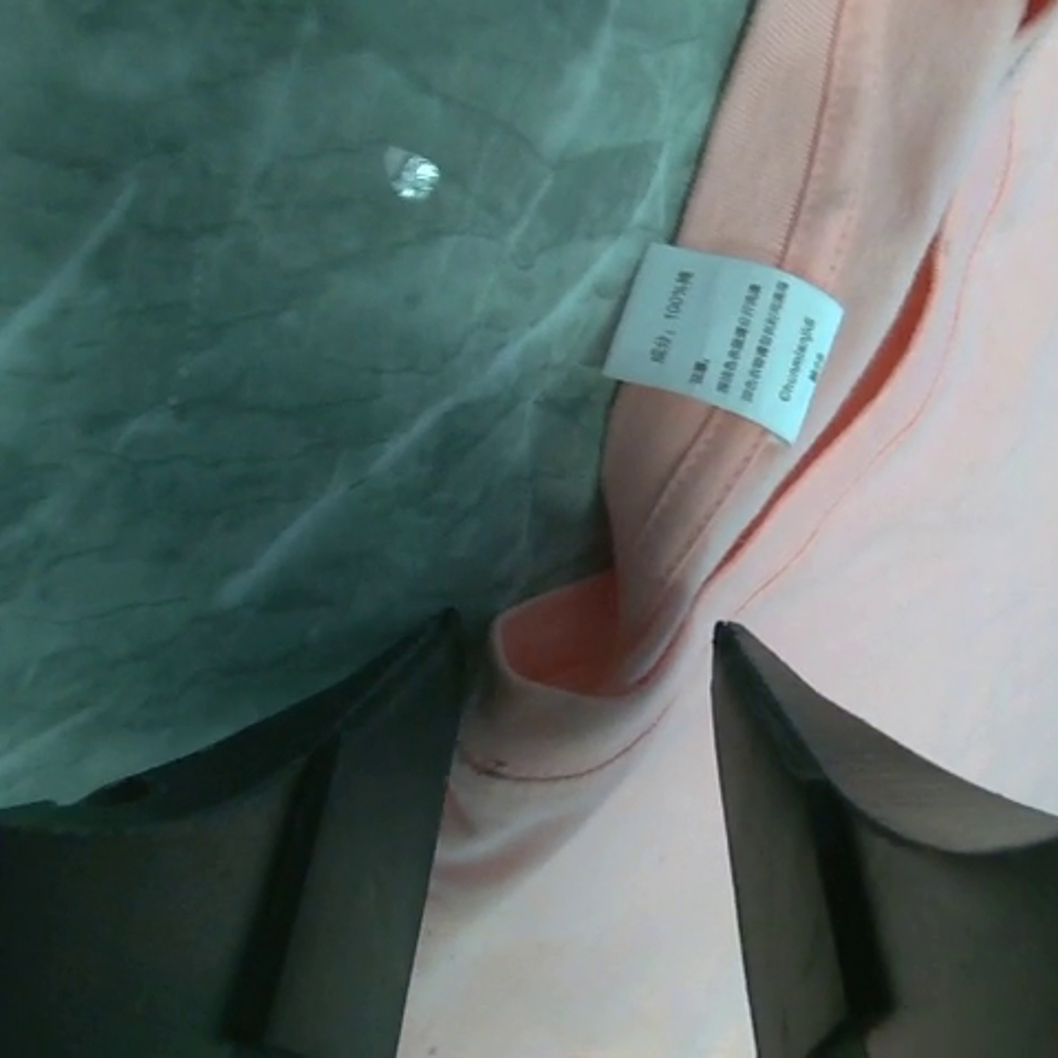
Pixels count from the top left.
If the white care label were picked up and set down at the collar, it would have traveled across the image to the left.
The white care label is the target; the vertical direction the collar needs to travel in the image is up.
